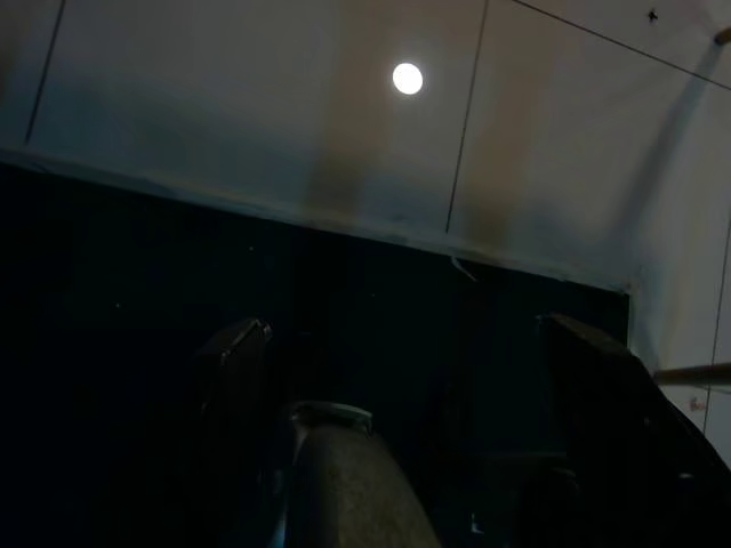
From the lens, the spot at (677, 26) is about 85 centimeters away.
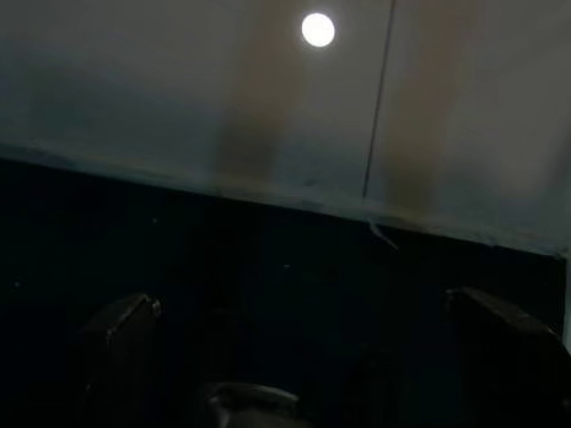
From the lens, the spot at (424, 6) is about 78 centimeters away.
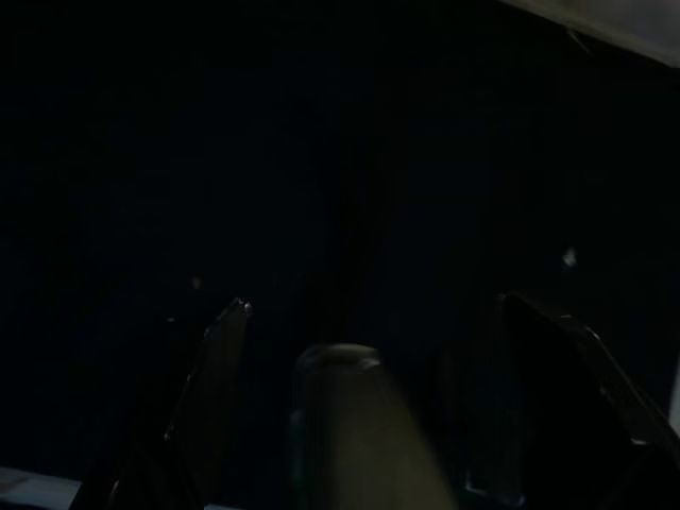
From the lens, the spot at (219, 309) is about 10 centimeters away.
